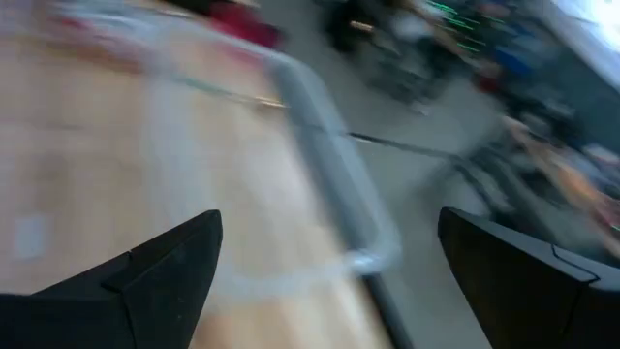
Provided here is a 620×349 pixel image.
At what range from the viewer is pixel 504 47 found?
3.894 m

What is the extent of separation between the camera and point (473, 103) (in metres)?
4.424

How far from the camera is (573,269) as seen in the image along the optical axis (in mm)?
67

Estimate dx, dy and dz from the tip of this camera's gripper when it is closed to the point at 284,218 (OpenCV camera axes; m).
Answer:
(-0.043, 0.041, 0.318)

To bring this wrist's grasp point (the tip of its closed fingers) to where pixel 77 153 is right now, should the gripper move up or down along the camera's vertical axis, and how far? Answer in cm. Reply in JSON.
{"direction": "up", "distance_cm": 3.9}

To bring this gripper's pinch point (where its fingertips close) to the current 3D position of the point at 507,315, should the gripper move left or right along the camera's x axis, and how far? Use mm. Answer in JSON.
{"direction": "right", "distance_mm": 41}

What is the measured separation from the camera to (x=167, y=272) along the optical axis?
7.4cm

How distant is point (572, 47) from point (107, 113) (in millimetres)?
4729

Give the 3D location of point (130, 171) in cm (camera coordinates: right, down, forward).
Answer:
(-18.9, -0.4, 33.4)

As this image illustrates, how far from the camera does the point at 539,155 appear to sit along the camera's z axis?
2412 mm

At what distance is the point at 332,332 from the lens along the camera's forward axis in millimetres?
373

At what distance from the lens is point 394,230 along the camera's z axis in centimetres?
215.4

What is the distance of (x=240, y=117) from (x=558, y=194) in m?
2.803

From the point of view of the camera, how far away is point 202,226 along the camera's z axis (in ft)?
0.301

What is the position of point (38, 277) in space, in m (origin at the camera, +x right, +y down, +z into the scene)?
(-0.207, 0.079, 0.241)

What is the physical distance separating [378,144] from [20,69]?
2.562 metres

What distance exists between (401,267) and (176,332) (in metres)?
2.082

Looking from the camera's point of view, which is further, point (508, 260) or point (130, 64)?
point (130, 64)

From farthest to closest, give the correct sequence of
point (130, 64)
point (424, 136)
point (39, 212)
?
1. point (424, 136)
2. point (130, 64)
3. point (39, 212)

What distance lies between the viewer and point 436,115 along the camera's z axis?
13.669 feet

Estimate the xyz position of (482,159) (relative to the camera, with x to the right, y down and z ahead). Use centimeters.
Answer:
(146.7, -12.6, 264.1)

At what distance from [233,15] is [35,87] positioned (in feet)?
1.260

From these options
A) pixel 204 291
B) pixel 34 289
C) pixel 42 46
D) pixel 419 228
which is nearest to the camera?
pixel 204 291

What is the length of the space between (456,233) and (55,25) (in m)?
0.481

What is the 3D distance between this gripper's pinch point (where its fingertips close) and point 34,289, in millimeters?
260

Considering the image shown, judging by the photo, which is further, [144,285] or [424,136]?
[424,136]

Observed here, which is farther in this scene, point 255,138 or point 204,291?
point 255,138
